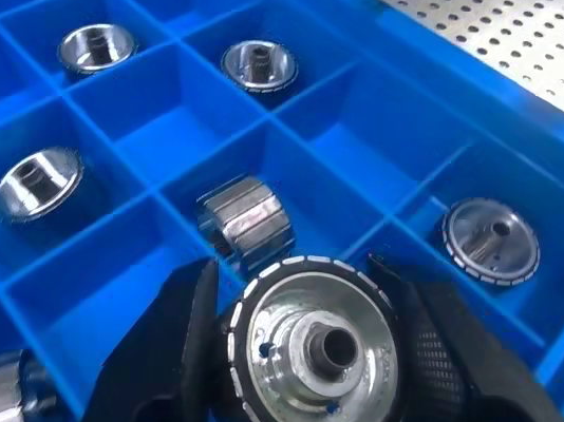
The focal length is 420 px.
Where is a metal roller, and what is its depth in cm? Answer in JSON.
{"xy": [309, 372], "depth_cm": 7.5}
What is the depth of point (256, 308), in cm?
8.2
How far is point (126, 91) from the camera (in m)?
0.17
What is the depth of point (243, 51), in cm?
18.4
